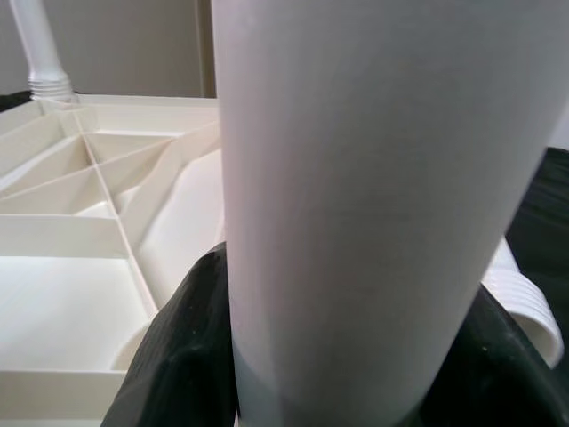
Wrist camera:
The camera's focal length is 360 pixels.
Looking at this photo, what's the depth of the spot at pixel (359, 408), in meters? 0.056m
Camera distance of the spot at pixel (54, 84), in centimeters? 44.0cm
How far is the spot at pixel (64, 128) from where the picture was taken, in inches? 15.4in
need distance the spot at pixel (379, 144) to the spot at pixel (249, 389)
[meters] 0.046m
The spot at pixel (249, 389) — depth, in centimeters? 6.1cm
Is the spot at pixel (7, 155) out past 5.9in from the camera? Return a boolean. true
